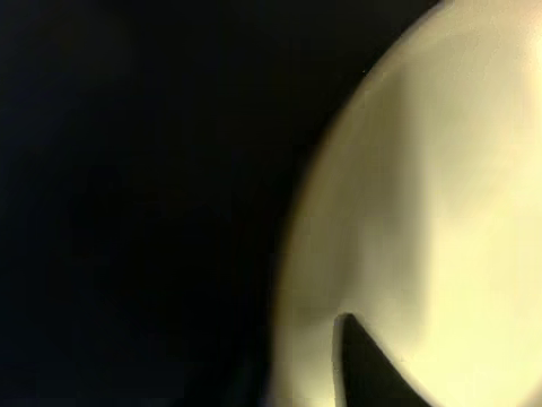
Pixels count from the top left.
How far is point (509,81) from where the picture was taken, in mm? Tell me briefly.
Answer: Depth: 121mm.
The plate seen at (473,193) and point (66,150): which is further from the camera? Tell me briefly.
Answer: The plate seen at (473,193).
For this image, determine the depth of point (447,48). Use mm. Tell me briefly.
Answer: Depth: 110mm.
